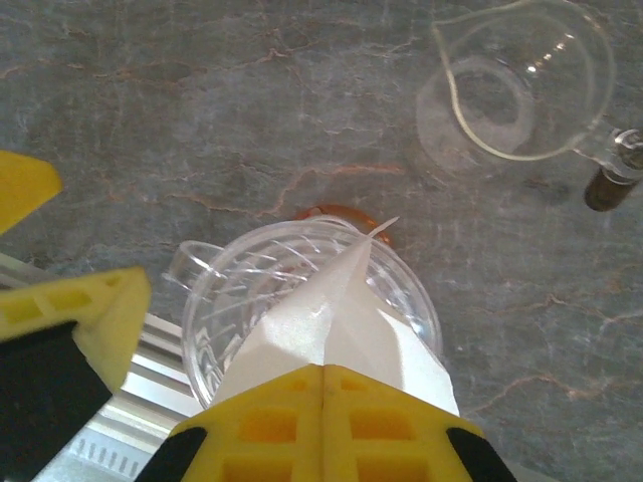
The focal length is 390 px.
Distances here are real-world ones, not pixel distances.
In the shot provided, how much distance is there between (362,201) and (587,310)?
197mm

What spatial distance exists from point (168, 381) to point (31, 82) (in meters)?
0.280

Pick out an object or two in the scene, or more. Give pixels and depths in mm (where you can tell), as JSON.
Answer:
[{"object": "coffee filter", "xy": [327, 316]}, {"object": "dripper", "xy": [226, 302], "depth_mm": 161}]

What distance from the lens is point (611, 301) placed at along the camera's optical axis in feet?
0.995

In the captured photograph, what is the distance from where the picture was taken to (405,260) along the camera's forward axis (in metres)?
0.315

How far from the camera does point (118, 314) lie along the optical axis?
0.126 metres

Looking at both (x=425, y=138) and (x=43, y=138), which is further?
(x=43, y=138)

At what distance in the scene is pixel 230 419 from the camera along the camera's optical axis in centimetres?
6.7

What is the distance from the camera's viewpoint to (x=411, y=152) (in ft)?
0.994

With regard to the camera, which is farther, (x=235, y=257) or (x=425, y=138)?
(x=425, y=138)

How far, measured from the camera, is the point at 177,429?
6.3 cm

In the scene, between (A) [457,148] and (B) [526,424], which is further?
(B) [526,424]

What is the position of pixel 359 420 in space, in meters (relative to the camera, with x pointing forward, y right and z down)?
(0.070, 0.006, 0.033)

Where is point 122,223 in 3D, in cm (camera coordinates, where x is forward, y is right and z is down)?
(33.4, -17.4, -1.2)

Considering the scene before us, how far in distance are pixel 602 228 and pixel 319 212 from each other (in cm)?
21.7

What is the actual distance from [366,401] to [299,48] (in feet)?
0.950

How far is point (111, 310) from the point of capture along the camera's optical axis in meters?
0.121

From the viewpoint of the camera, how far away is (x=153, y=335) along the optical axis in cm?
34.6
